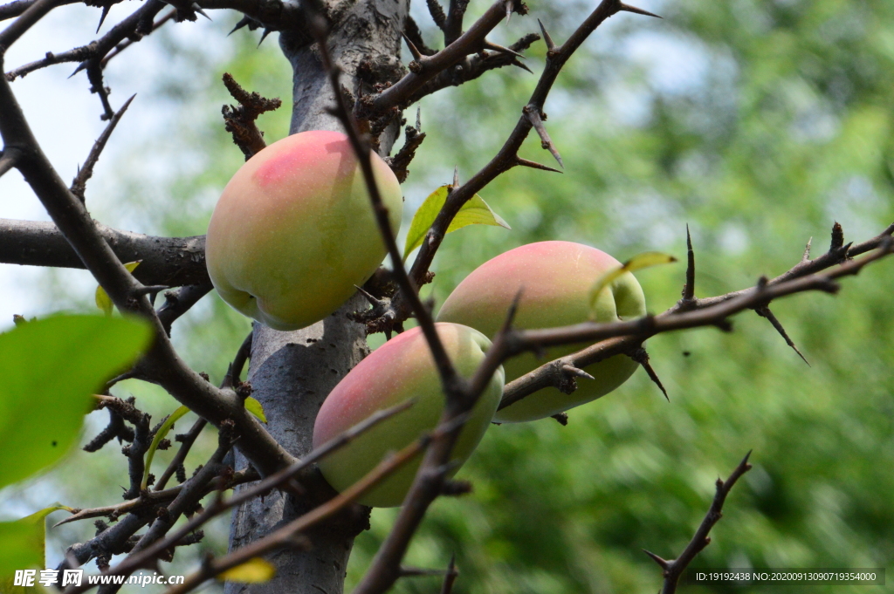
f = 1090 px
> how long is the thorn at pixel (x=690, y=269)
2.7 cm.
> Hey, how wide's the unripe apple-like fruit at pixel (x=548, y=307)?
7.5 cm.
> how wide would u say the tree branch at pixel (x=702, y=530) is
0.5 cm.
